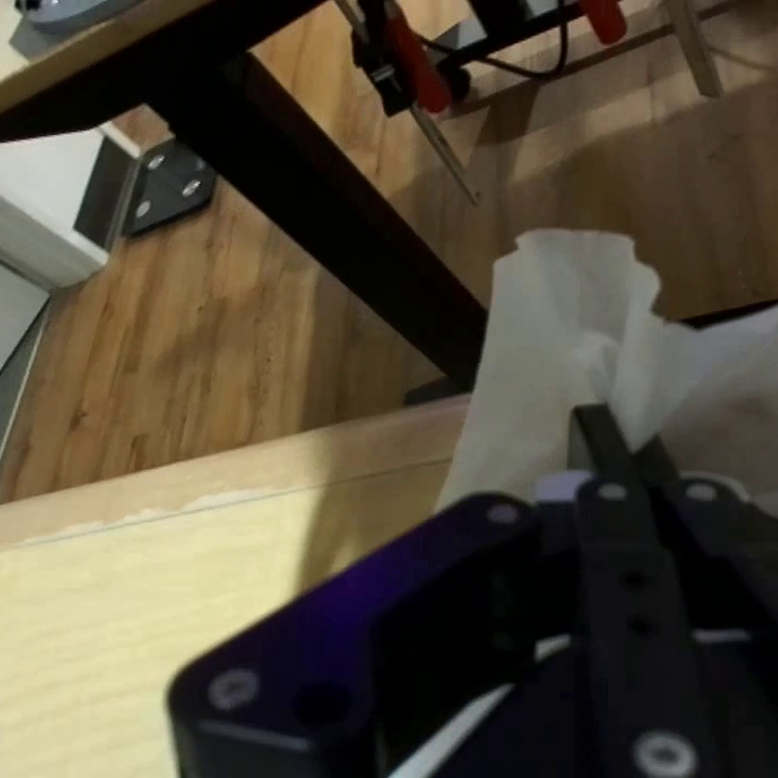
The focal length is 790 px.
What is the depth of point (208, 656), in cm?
9.1
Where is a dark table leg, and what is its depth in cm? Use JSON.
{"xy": [232, 111], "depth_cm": 61.6}
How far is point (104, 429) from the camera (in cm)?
161.3
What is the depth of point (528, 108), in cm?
142.7
